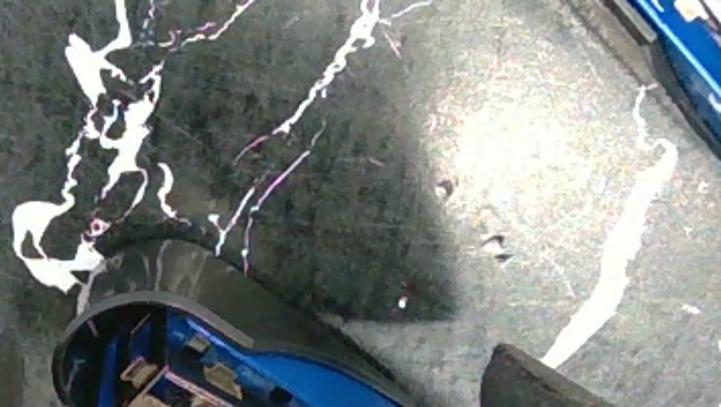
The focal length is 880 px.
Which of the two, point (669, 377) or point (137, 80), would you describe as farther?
point (669, 377)

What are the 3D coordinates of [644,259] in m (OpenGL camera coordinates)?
(0.050, -0.010, -0.165)

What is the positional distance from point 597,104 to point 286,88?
51 millimetres

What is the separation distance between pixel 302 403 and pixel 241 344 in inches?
0.63

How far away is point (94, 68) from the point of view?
0.131 metres

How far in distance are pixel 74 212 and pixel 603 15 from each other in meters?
0.086

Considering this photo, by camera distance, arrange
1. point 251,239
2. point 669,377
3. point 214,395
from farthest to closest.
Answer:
point 669,377, point 251,239, point 214,395

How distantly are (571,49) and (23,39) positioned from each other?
84 millimetres

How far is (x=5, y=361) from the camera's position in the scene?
0.135 m

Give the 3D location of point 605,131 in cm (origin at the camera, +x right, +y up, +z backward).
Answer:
(4.0, 1.2, -15.2)

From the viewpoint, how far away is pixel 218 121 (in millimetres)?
138

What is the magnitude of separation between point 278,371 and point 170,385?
17 mm

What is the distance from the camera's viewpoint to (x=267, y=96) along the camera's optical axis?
138 mm

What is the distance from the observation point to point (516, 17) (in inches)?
5.52

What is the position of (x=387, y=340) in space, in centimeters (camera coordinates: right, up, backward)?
(0.5, -2.5, -16.3)

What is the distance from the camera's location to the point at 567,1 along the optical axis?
14.1 centimetres

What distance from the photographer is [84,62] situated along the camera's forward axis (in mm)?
130

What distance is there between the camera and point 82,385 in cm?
12.8

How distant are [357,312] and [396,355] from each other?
1.3 cm

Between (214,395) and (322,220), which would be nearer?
(214,395)

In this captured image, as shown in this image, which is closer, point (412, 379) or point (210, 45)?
point (210, 45)

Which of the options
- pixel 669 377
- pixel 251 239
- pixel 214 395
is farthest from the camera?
pixel 669 377

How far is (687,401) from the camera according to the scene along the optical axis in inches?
7.17
